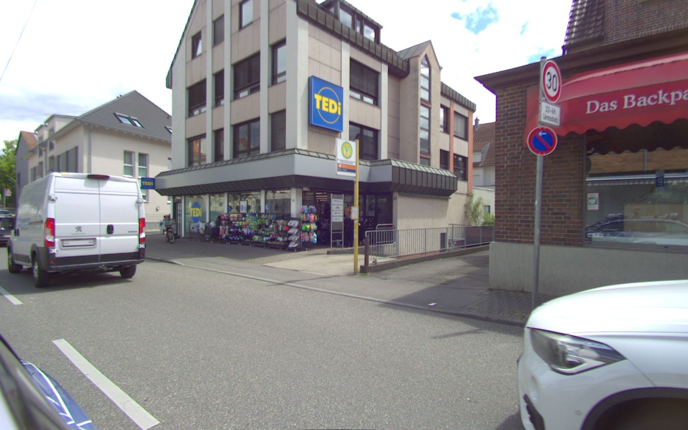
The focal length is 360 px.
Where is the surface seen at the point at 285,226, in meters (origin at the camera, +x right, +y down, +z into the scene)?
(-2.23, 0.51, 14.85)

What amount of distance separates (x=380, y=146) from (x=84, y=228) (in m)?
14.6

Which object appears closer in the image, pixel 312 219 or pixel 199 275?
pixel 199 275

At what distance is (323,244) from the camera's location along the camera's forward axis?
1770 centimetres

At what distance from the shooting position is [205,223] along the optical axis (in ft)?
73.8

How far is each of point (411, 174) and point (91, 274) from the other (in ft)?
43.8

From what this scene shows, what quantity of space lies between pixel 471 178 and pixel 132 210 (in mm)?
25556

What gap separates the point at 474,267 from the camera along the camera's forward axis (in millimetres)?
10687

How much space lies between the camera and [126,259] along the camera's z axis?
7961mm

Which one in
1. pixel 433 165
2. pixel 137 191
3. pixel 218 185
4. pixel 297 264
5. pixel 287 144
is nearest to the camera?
pixel 137 191

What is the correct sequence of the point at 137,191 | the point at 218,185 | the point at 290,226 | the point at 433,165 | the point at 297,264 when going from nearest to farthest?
the point at 137,191 → the point at 297,264 → the point at 290,226 → the point at 218,185 → the point at 433,165

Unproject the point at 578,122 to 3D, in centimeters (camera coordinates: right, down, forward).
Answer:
(357, -132, 531)

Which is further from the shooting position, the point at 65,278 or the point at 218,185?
the point at 218,185

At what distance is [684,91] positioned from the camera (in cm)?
462

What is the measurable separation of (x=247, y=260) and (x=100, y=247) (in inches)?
224

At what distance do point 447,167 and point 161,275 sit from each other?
20.8 m

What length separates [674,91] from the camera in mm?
4697

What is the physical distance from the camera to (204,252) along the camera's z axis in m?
15.2

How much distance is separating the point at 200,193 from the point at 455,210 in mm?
17687

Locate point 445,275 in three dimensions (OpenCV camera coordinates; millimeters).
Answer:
(2754, 1556, 9242)

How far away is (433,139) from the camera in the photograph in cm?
2214

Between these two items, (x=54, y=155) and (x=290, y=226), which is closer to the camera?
(x=290, y=226)

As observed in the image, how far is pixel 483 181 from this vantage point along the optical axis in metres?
39.6
